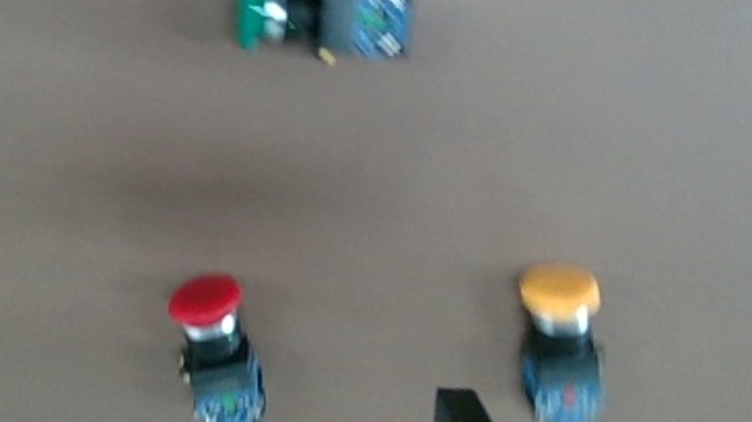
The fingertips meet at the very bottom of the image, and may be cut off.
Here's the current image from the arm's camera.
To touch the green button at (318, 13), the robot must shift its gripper 1.6in to the right, 3.3in up and 8.6in forward.
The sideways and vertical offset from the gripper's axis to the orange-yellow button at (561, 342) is 6.7in to the right and 3.4in down.
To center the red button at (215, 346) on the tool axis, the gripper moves 0.4in to the left and 3.3in down.
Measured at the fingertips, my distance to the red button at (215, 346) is 9.8in.
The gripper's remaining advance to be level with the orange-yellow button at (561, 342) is 9.5in.
